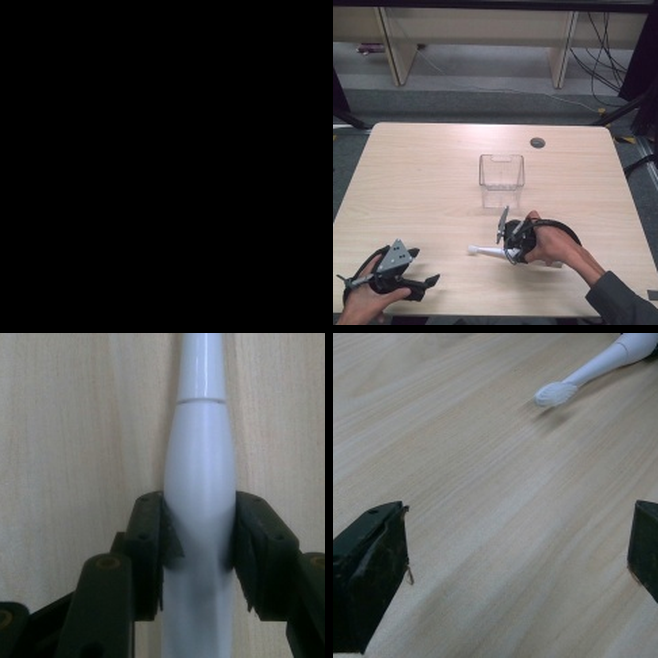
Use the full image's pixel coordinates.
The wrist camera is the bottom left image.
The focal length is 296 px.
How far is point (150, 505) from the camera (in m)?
0.087
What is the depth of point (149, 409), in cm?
10.8
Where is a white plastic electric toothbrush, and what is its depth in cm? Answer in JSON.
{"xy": [200, 468], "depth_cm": 8.0}
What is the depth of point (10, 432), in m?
0.107
